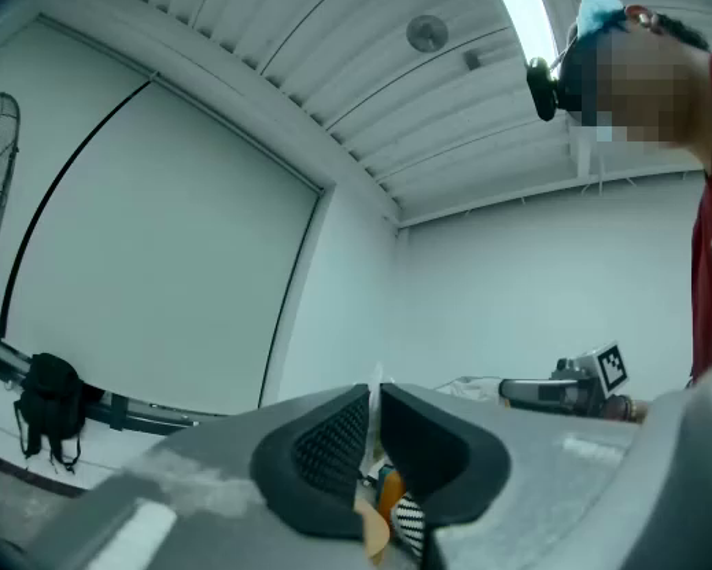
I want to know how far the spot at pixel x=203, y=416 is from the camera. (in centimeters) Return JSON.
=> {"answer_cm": 118.3}
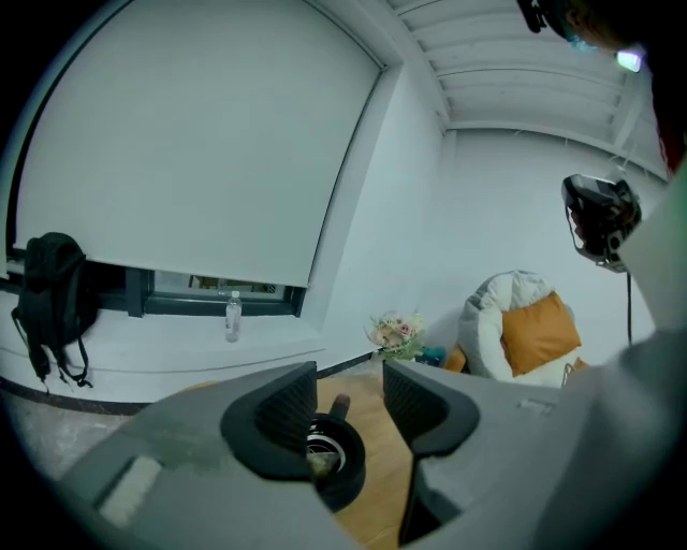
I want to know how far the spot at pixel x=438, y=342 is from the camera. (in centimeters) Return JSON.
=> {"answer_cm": 134.4}
